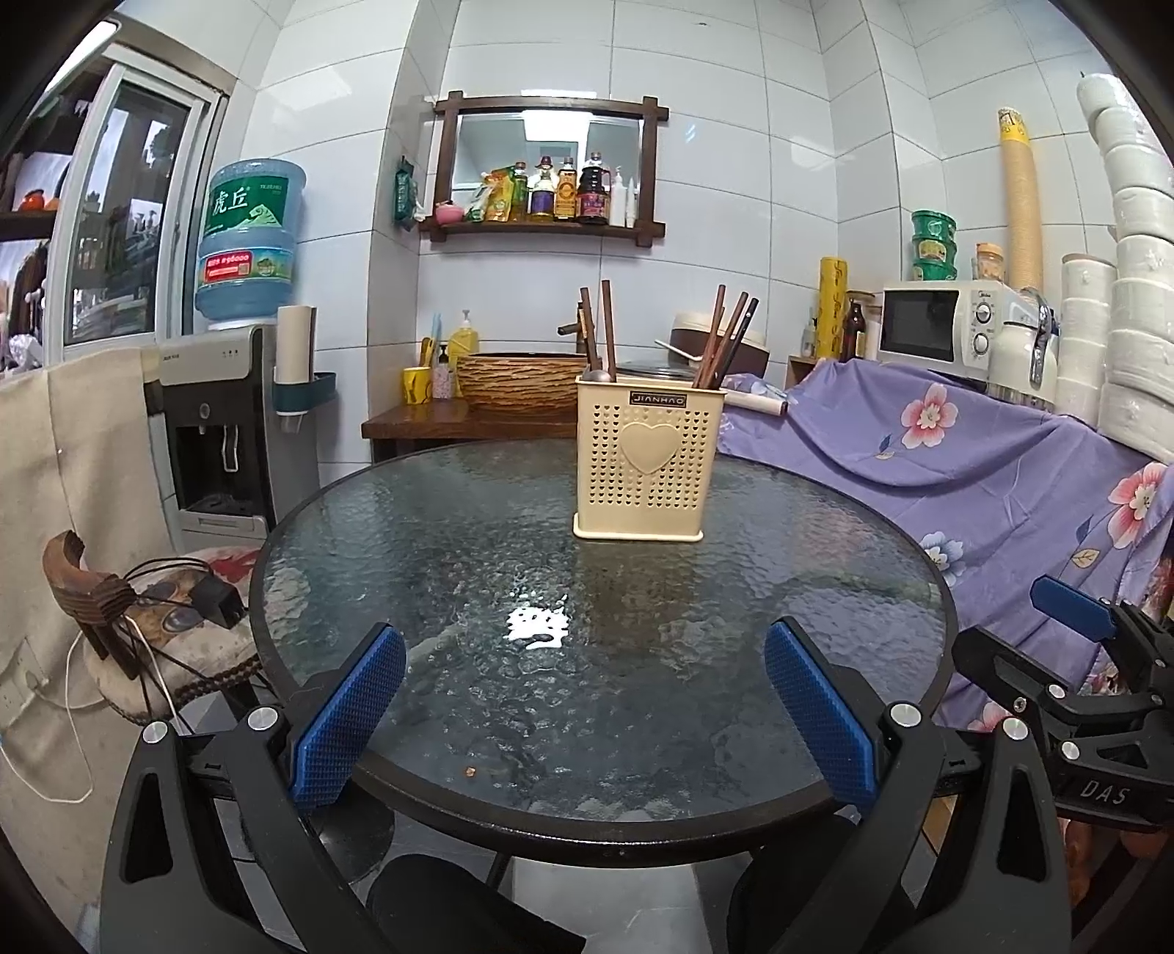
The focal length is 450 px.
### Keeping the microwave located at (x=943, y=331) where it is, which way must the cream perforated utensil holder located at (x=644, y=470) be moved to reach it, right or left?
right

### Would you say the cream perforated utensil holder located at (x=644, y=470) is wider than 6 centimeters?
yes

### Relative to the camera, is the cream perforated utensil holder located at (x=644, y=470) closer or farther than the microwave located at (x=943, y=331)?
closer

